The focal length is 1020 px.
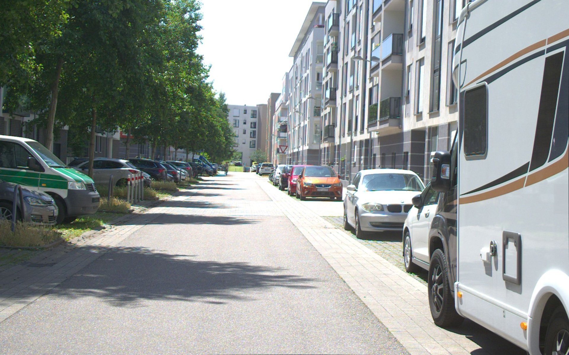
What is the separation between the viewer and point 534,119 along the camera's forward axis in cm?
629

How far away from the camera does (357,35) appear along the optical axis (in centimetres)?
7143

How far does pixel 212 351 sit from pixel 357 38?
6455 cm

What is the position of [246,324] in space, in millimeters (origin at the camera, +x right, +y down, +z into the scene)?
(-340, 1398, 9459)

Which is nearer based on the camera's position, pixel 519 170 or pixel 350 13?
pixel 519 170

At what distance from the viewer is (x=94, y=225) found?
874 inches

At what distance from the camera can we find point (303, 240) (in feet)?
64.5

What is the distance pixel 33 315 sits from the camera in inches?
386

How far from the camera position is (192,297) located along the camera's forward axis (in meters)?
11.3

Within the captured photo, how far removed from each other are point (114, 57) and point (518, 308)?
78.3ft

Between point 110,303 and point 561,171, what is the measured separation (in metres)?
6.28

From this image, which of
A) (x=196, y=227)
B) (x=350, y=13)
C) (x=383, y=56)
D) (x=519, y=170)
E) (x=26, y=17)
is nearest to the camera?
(x=519, y=170)

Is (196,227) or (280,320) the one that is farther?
(196,227)

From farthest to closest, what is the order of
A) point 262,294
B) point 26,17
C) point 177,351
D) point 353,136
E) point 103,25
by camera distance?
point 353,136 > point 103,25 > point 26,17 > point 262,294 > point 177,351

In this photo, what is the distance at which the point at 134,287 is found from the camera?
12209 mm

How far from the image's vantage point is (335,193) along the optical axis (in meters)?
41.3

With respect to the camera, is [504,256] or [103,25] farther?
[103,25]

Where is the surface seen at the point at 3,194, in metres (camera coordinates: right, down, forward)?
(-5.28, 0.39, 19.21)

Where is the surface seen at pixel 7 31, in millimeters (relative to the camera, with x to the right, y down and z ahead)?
(-4725, -2433, 17436)

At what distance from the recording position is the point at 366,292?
11.9m

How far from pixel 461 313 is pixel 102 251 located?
10.0 m

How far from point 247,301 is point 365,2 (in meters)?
55.3

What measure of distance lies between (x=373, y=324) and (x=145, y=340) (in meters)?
2.23
